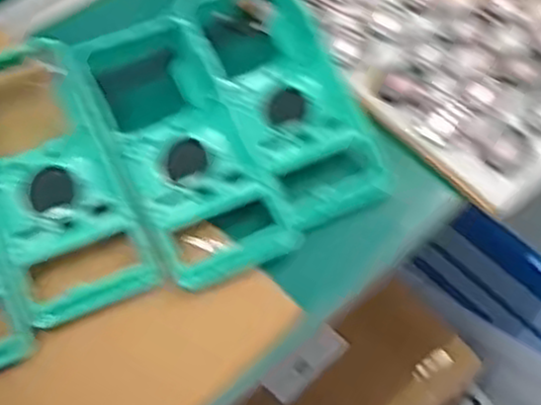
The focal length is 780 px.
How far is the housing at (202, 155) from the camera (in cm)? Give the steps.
Endpoints: (122, 29), (243, 272)
Actual span: about 17.2 cm
Span in the image = sqrt((243 - 122)^2 + (272 - 29)^2) = 271 px
Distance from the camera = focal length * actual span / span in the image = 780 * 17.2 / 271 = 49.5 cm
